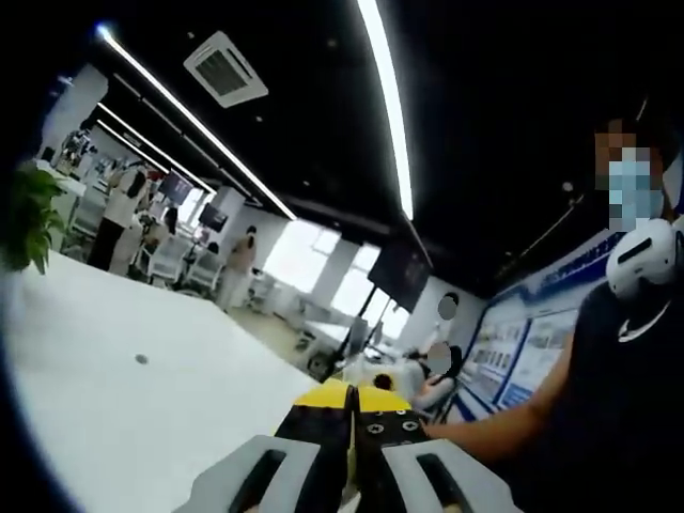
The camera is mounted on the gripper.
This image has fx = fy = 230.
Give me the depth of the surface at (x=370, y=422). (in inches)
2.7
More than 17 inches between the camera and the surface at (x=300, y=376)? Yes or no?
Yes
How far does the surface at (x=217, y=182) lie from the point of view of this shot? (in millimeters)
5076
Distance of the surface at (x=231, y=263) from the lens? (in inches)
127.4
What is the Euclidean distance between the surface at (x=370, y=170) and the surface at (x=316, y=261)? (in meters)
2.599
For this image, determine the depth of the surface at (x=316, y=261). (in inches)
198.5
